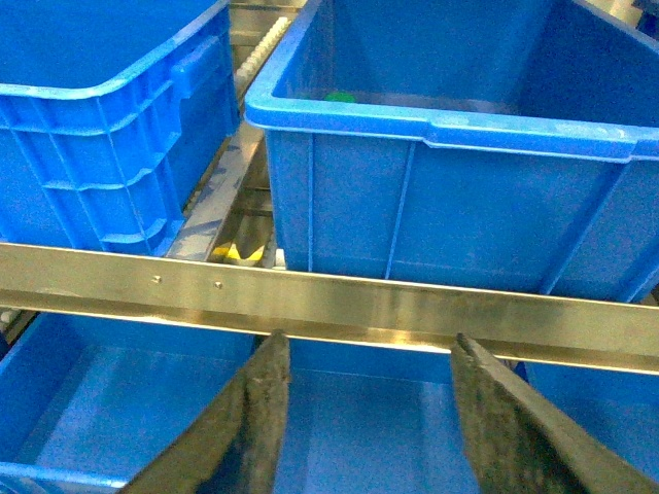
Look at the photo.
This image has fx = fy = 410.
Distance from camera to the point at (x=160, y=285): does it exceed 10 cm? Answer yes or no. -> Yes.
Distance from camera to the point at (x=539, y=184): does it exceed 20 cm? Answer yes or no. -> Yes.
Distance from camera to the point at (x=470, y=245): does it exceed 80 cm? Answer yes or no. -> No.
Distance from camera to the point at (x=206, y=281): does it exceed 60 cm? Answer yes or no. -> No.
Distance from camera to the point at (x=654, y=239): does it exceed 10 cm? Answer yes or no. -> Yes.
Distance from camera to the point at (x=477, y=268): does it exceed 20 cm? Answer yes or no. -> Yes.
